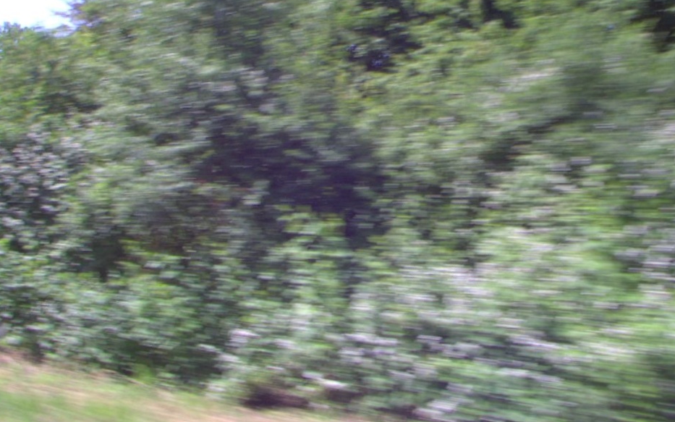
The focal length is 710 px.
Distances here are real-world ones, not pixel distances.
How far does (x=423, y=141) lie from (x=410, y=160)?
34 centimetres

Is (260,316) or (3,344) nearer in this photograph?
(260,316)

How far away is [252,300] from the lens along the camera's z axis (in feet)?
28.7

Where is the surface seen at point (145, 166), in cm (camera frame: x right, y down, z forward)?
(-272, -60, 1016)

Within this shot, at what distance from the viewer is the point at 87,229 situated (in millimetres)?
9837

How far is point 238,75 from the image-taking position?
373 inches

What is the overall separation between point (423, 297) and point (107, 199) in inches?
196

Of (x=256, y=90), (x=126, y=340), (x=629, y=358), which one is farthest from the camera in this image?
(x=256, y=90)

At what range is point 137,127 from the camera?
11.2 metres

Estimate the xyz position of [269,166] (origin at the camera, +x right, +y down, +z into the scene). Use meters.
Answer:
(-0.88, -0.56, 9.20)

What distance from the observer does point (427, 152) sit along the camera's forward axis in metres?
9.45

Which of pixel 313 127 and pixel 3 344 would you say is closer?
pixel 313 127

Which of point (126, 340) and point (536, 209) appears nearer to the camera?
point (536, 209)

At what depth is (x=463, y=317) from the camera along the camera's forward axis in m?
6.65

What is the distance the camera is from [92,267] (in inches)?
424

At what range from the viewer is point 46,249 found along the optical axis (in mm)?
10985

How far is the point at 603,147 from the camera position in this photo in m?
7.51

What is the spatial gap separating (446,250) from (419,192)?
125 cm

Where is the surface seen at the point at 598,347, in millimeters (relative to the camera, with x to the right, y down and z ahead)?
(2288, 1146, 6141)

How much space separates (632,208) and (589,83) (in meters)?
1.90

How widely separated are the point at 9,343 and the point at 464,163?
22.3 ft

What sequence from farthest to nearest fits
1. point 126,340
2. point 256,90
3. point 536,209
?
point 256,90, point 126,340, point 536,209

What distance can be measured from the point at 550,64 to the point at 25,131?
26.4 feet
